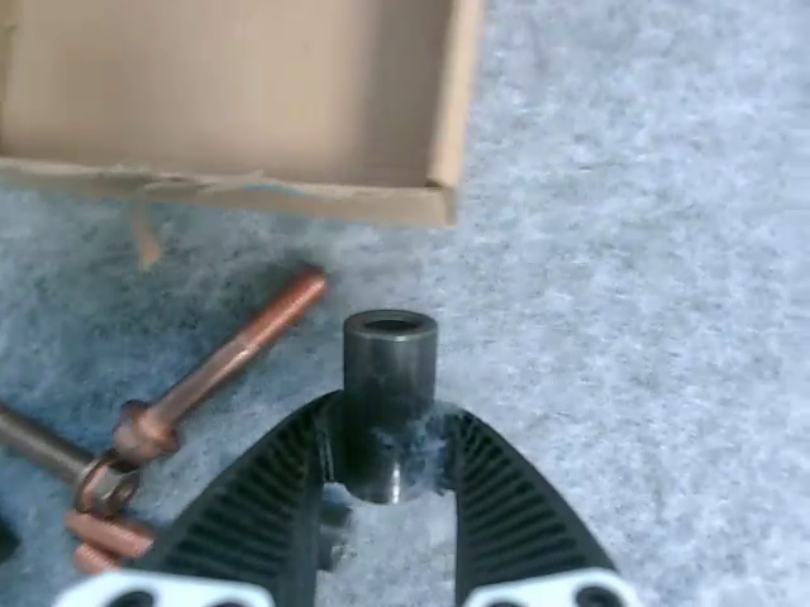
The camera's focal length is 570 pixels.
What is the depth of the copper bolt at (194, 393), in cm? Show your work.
True size ≈ 6.4 cm
Endpoints: (117, 451), (303, 313)
Apparent size = √((303 - 117)² + (451 - 313)²) = 232 px
Distance from the camera = focal length · true size / apparent size = 570 · 6.4 / 232 = 15.7 cm
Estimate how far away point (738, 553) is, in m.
0.163
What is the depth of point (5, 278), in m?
0.182
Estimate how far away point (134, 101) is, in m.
0.178
